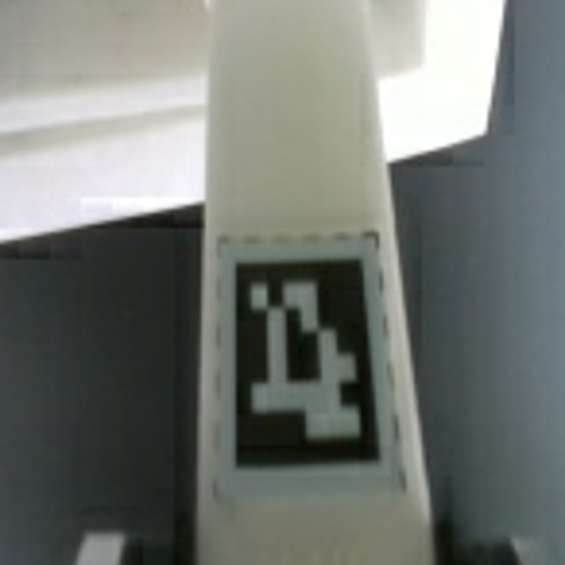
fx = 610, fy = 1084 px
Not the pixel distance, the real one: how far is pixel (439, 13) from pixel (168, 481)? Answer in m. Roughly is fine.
Roughly 0.23 metres

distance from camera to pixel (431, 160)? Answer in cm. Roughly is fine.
Roughly 23 centimetres

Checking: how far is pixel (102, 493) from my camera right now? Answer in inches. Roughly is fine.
Roughly 13 inches

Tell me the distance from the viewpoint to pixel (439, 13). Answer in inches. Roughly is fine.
Roughly 6 inches

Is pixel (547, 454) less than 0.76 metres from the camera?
Yes

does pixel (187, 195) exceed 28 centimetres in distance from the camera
No

